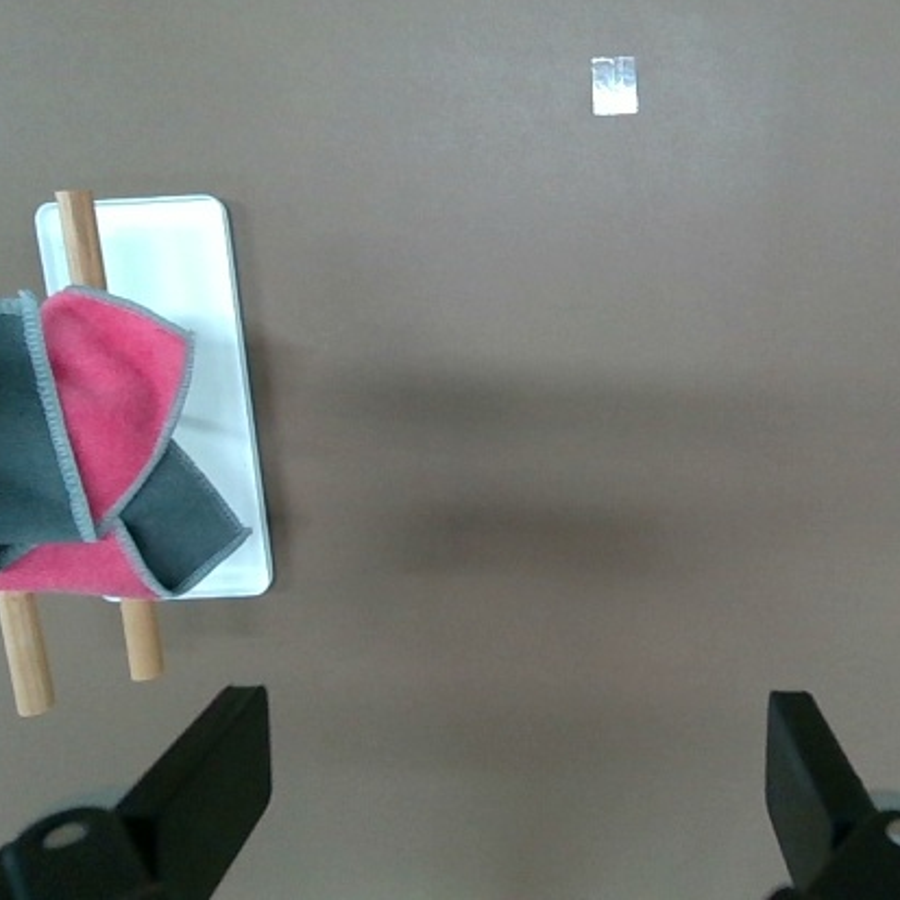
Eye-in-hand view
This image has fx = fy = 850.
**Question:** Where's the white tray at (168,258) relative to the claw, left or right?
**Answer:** In the photo, the white tray at (168,258) is found to the left of the gripper.

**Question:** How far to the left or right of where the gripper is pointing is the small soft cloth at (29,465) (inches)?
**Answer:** Lining my fingers up with the small soft cloth at (29,465) takes a sideways move of 8.7 inches to the left.

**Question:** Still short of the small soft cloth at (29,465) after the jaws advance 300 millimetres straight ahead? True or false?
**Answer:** false

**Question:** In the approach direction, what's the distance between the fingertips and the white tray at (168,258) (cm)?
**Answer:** Along the tool axis, the white tray at (168,258) sits beyond the tool tip by 32.9 centimetres.

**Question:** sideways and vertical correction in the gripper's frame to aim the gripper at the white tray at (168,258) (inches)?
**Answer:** In the gripper frame, pointing the fingers straight at the white tray at (168,258) calls for a shift of 8.8 inches to the left and 4.2 inches up.

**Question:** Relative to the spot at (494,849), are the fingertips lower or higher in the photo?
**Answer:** In the photo, the fingertips appear higher than the spot at (494,849).

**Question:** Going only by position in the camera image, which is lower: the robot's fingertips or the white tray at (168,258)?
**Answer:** The robot's fingertips are lower in the camera image.

